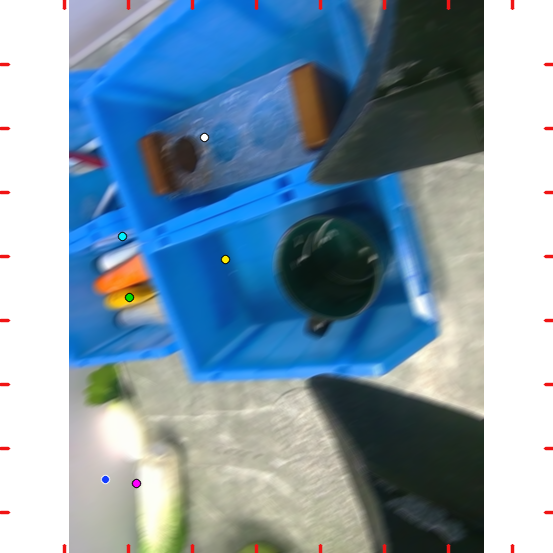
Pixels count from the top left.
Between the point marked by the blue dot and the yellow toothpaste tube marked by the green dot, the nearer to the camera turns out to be the yellow toothpaste tube marked by the green dot.
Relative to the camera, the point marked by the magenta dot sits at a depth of 66.2cm.
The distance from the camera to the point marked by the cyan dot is 38.9cm.
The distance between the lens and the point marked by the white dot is 31.1cm.
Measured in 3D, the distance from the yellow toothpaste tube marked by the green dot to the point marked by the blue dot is 39.2cm.
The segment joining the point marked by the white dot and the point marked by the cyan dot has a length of 15.9cm.
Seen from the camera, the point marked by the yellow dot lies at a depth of 41.5cm.
